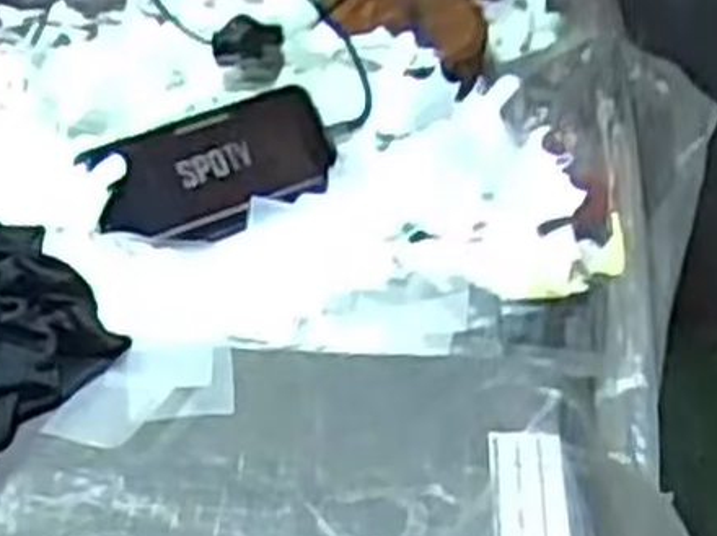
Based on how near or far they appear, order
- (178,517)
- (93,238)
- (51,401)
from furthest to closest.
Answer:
(93,238) → (51,401) → (178,517)

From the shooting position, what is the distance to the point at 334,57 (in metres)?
0.809

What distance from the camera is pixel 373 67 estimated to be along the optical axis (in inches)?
32.27

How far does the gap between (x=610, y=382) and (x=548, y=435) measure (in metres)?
0.096

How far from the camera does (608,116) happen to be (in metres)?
0.786

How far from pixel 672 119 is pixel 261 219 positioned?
0.948ft

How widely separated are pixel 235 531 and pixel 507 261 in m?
0.255

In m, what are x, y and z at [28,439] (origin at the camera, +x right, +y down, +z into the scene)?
(-0.160, 0.083, 0.583)

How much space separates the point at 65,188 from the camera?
706 mm

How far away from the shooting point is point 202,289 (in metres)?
0.685

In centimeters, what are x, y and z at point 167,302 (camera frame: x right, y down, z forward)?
(-10.6, 1.9, 67.4)

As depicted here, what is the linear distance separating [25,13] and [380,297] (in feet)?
1.688

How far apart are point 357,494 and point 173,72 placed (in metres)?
0.349

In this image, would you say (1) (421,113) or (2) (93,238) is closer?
(2) (93,238)

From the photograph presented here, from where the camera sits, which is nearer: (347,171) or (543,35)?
(347,171)

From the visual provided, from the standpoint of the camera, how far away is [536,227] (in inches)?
28.69

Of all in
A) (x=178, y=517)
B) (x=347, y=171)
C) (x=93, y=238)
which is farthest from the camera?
(x=347, y=171)

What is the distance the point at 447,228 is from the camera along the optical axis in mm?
731

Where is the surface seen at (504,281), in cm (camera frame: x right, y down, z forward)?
(8.1, 0.8, 70.3)

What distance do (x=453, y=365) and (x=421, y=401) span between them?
38 millimetres

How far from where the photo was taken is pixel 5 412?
57.6cm

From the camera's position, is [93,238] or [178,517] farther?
[93,238]

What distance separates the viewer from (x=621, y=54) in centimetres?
83.0
